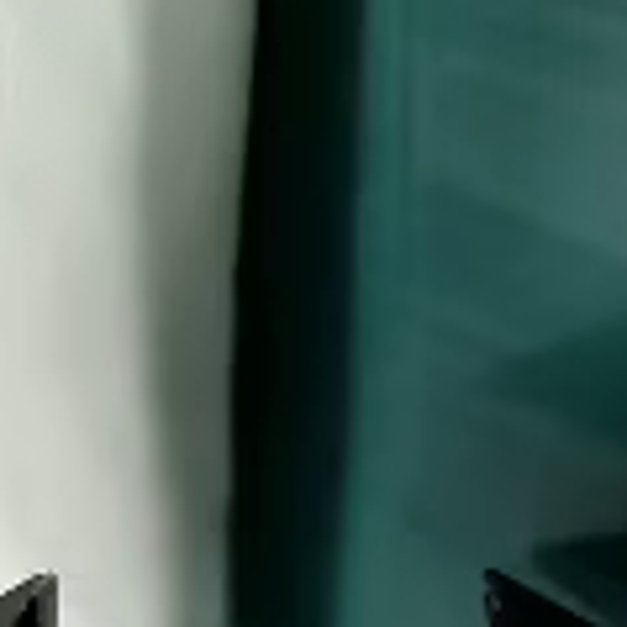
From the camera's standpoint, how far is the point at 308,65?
5.84 inches

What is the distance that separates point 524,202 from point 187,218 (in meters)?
0.043

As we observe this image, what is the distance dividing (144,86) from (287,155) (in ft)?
0.068

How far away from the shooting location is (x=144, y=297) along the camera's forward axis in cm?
15.9

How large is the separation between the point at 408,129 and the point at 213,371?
4.5 cm

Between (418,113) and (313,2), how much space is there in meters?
0.019

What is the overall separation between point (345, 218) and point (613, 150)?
3.8cm

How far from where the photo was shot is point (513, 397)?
0.143 metres

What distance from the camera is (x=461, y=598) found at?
6.28 inches

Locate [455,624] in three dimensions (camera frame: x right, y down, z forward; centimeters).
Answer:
(1.9, 4.2, 16.2)

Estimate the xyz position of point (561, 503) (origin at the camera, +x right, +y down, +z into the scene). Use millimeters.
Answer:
(29, 22, 143)

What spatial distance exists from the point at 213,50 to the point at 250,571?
0.275 feet

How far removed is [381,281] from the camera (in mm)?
152

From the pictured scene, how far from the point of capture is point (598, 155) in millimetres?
126

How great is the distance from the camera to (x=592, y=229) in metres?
0.129

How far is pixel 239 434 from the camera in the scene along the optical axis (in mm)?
177

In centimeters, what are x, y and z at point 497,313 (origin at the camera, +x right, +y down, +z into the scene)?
(2.1, 0.0, 14.1)

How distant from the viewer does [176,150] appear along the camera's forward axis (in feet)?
0.485
